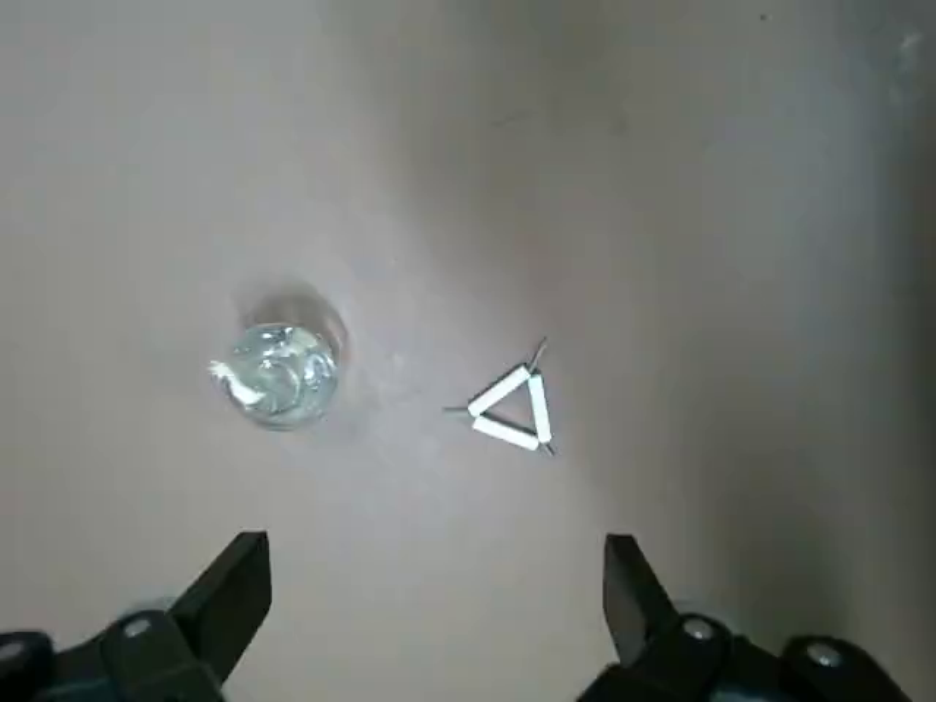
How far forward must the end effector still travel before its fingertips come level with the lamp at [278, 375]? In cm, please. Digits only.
22.2

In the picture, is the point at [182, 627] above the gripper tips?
no

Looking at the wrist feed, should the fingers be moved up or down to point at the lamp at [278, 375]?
up

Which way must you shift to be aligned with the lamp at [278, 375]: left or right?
left

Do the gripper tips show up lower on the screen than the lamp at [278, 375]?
yes

